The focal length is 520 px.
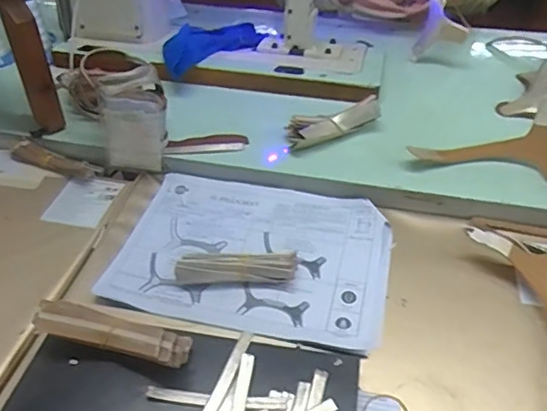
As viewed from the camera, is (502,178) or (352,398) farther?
(502,178)

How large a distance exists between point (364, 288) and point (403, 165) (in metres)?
0.19

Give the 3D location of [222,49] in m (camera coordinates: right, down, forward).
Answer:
(-0.088, -0.267, 0.894)

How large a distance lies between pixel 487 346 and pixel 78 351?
39.4 cm

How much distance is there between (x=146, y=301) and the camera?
0.56m

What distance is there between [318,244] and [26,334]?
1.077 ft

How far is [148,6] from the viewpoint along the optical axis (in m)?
0.87

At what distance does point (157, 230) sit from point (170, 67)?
0.29 metres

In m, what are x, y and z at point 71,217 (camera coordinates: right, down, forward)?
(-0.253, 0.015, 0.655)

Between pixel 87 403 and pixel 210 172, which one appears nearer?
pixel 87 403

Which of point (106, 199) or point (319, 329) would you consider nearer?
point (319, 329)

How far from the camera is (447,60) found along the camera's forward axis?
896 millimetres

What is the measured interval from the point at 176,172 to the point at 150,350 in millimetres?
302

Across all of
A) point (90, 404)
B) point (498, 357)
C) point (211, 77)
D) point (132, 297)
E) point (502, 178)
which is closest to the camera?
point (90, 404)

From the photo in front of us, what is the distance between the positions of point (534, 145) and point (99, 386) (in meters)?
0.58

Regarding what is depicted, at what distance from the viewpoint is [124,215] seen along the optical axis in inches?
26.01

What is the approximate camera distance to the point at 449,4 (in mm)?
945

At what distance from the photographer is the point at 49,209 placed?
0.66 meters

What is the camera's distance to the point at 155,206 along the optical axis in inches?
26.37

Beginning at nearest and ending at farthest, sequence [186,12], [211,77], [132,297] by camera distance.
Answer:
1. [132,297]
2. [211,77]
3. [186,12]

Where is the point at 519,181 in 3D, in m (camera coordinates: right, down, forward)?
(0.306, -0.030, 0.649)

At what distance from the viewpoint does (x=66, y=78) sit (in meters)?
0.84

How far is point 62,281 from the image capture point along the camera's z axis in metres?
0.57
